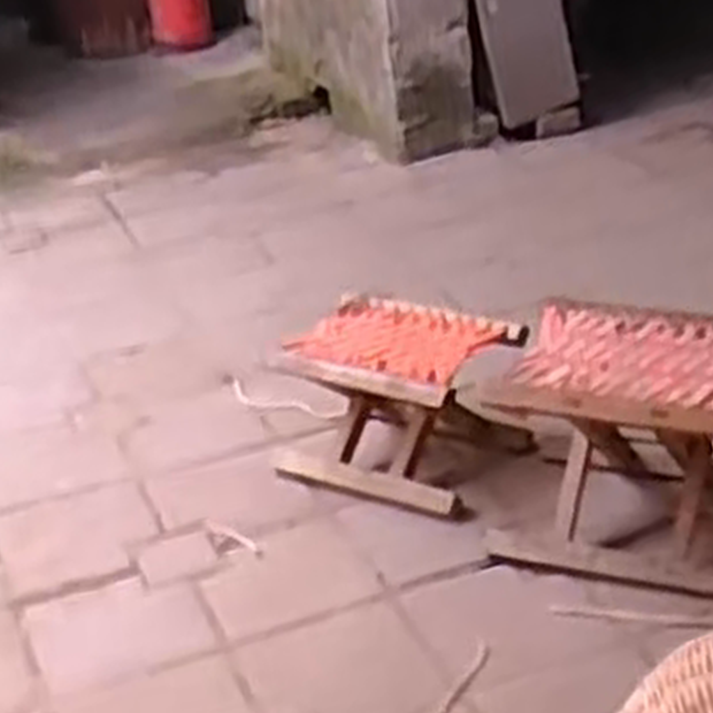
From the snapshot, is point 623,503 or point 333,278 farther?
point 333,278

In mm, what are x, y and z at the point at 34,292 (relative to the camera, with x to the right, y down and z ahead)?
(-605, -118, 2590)

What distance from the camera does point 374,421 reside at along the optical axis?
1.907m

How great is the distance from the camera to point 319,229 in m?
2.834

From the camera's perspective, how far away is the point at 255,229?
281.3cm

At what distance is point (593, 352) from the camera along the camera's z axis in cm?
164.2

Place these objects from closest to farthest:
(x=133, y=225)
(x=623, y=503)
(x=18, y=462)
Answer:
(x=623, y=503) → (x=18, y=462) → (x=133, y=225)

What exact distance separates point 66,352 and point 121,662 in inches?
35.61

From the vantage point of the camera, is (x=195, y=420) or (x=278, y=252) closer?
(x=195, y=420)

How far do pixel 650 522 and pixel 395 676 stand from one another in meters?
0.504

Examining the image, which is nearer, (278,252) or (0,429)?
(0,429)

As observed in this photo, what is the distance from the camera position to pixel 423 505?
1765 mm

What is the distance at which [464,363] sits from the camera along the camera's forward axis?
5.810ft

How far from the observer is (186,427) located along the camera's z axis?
6.690 ft

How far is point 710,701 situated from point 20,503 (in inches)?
44.59

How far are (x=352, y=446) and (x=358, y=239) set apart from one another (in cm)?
99.6

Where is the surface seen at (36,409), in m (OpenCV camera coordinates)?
(-0.503, 0.085, 2.152)

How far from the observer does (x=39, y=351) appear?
2.345 meters

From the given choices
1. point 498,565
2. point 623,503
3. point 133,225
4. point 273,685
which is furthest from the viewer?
point 133,225

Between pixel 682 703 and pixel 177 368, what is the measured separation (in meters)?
1.320

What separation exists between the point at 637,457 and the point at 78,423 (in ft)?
2.799

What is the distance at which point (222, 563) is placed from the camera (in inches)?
67.32

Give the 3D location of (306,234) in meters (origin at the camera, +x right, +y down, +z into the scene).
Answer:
(-0.101, -0.249, 2.810)
